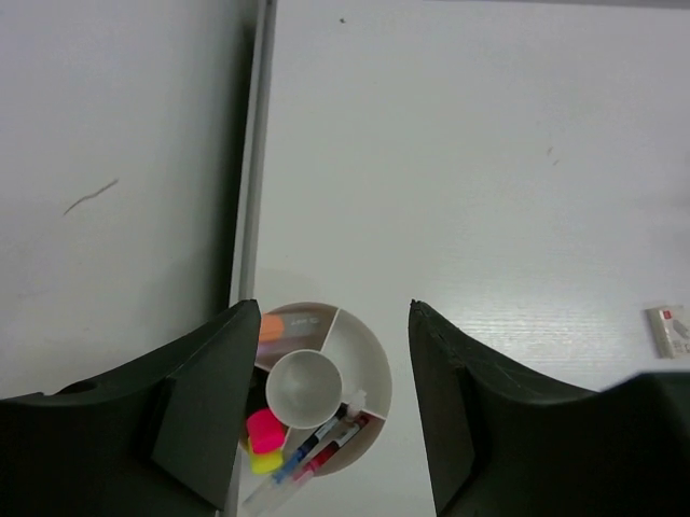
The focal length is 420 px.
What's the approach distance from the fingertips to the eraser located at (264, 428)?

Approx. 3 cm.

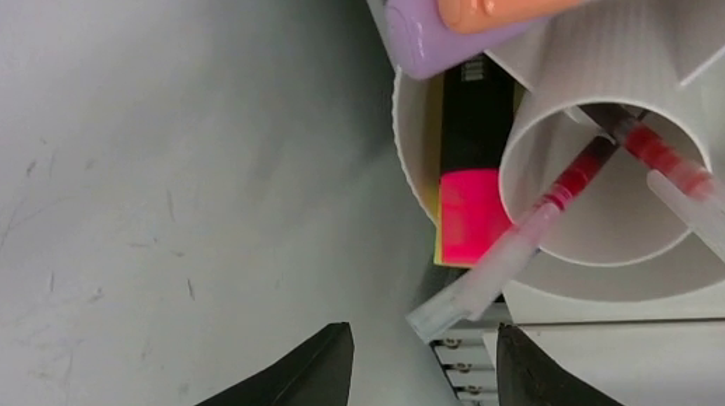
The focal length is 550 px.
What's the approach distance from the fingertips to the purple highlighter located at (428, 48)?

Approx. 6 cm.

